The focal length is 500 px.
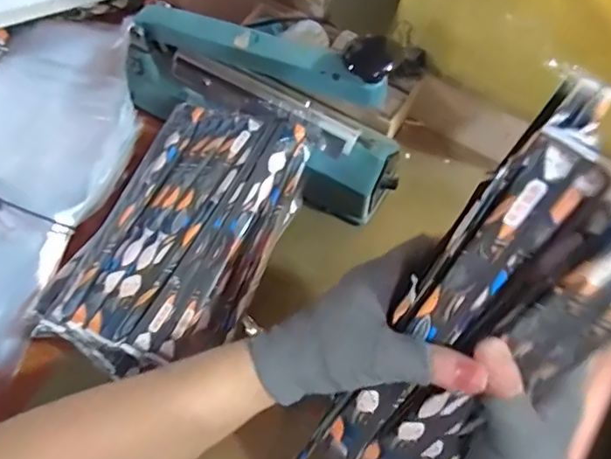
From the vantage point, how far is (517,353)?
10.53 inches

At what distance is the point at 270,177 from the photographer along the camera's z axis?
43.5 cm

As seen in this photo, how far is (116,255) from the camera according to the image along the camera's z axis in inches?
16.23

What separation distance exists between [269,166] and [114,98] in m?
0.23

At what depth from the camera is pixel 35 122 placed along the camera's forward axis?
548 millimetres

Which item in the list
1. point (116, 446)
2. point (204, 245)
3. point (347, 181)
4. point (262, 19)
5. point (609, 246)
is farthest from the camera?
point (262, 19)

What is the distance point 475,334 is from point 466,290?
0.092 ft

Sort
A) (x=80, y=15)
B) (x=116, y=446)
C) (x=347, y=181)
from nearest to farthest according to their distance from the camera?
(x=116, y=446)
(x=347, y=181)
(x=80, y=15)

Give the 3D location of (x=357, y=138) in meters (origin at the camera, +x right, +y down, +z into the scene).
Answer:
(0.049, -0.085, 0.467)

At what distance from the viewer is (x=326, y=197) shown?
52.1cm

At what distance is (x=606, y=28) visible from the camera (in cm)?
37.3

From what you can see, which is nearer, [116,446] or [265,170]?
[116,446]

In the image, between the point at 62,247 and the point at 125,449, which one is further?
the point at 62,247

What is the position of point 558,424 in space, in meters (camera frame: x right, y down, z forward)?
(0.141, 0.109, 0.281)

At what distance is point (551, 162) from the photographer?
224 millimetres

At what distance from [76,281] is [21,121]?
250 mm

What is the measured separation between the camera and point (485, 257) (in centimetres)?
24.9

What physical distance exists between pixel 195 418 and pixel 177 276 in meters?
0.13

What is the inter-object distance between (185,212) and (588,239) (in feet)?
0.98

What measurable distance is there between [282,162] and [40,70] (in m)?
0.34

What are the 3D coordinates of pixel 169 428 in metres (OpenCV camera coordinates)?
(-0.081, 0.118, 0.296)

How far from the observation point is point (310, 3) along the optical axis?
0.54 meters
